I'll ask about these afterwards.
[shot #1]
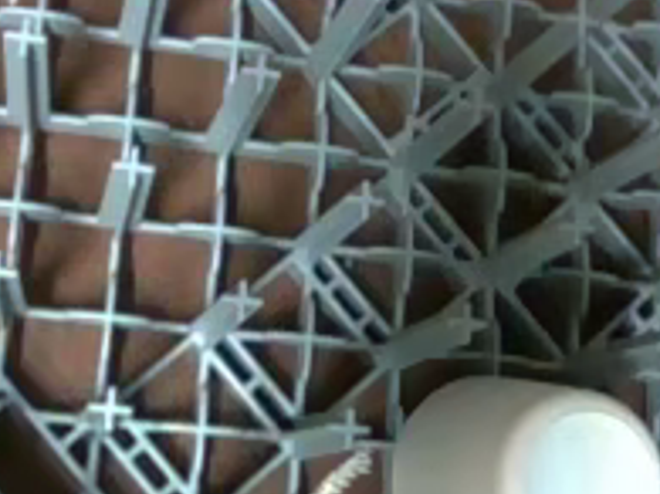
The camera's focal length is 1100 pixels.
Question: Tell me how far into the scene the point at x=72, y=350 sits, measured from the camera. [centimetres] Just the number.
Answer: 40.9

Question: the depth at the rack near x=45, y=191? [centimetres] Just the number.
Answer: 42.2

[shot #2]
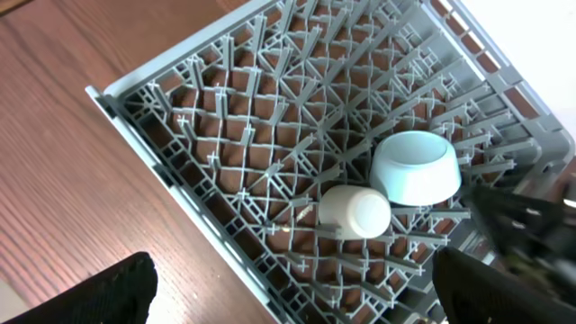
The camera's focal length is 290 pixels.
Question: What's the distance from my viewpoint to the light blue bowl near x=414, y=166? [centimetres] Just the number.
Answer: 34.9

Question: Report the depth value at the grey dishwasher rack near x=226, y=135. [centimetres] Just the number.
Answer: 42.5

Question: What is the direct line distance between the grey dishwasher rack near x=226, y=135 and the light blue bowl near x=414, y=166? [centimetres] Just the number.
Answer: 25.7

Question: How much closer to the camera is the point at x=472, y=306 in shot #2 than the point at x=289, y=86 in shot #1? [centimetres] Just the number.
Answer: 38.0

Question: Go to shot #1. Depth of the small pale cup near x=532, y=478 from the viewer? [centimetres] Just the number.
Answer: 33.8

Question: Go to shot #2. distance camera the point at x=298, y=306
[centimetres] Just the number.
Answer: 40.1

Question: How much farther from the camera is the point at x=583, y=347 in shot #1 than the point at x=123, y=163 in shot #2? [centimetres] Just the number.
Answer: 6.3

